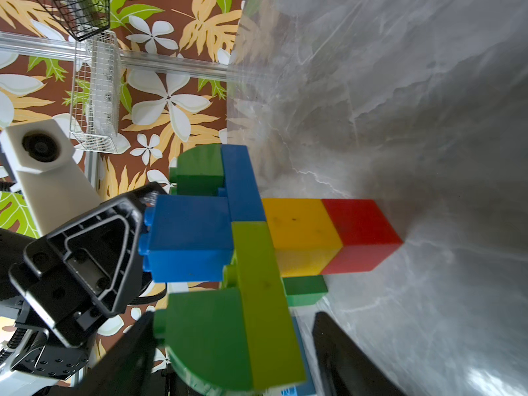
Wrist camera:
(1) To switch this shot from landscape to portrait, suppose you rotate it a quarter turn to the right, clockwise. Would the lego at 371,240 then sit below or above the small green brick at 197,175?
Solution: Below
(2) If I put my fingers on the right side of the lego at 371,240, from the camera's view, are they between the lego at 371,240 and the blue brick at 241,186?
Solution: No
